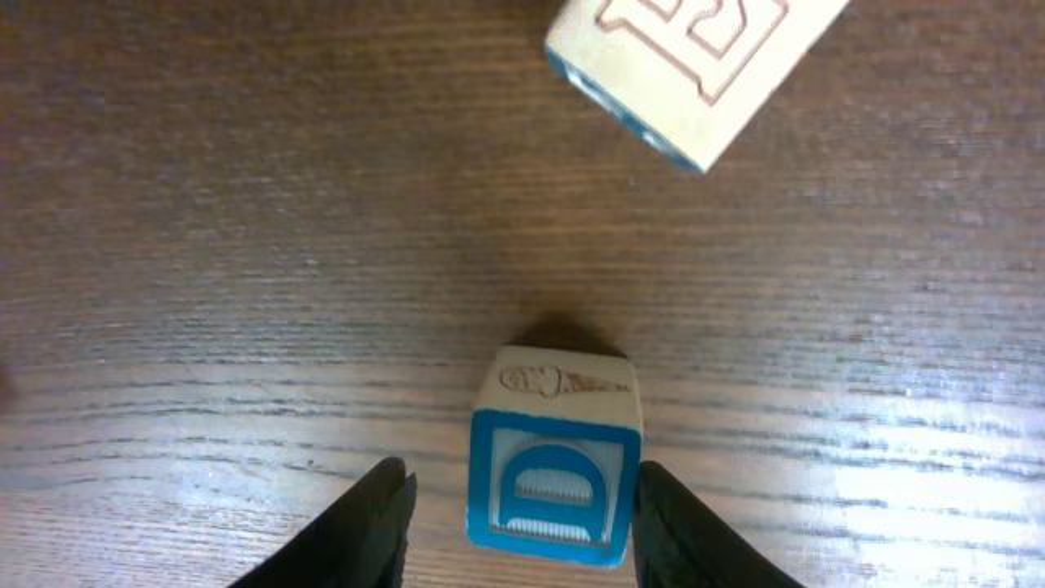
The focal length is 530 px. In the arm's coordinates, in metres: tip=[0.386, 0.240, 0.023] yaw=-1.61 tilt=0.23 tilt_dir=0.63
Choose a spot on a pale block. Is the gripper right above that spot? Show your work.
Pale block: at (557, 418)
Spot straight below the gripper: (516, 487)
Error right in the picture ~ 0.006 m
Error up in the picture ~ 0.014 m
Picture right, in the arm's axes = (cos(yaw), sin(yaw)) = (cos(-1.61), sin(-1.61)) = (-0.039, -0.999)
Picture up, in the arm's axes = (-sin(yaw), cos(yaw)) = (0.999, -0.039)
Move = error right * picture right + error up * picture up = 0.006 * (-0.039, -0.999) + 0.014 * (0.999, -0.039) = (0.014, -0.007) m
Target = tip + move = (0.386, 0.240) + (0.014, -0.007) = (0.400, 0.233) m
Length of the move = sqrt(0.014**2 + (-0.007)**2) = 0.016 m
Lined up (within 0.02 m)? 0.016 < 0.02, so yes
